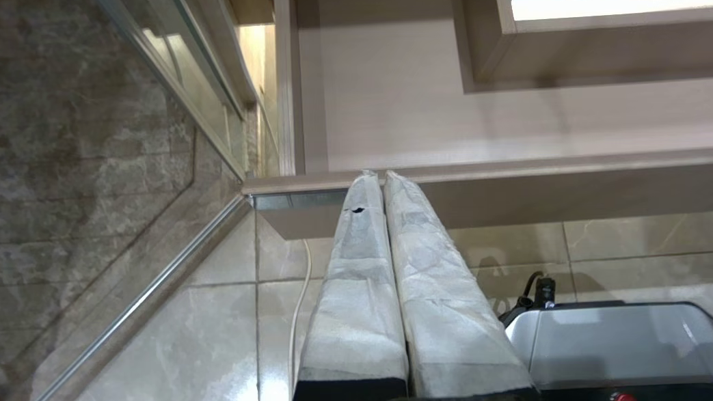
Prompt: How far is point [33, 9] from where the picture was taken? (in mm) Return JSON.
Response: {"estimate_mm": 883}

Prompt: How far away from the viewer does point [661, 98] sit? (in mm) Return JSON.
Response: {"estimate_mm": 642}

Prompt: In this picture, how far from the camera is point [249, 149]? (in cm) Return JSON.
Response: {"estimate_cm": 82.7}

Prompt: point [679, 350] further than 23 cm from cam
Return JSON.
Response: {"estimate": true}

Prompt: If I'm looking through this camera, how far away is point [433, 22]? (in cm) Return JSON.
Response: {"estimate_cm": 66.1}

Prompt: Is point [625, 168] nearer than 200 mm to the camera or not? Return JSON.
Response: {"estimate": false}

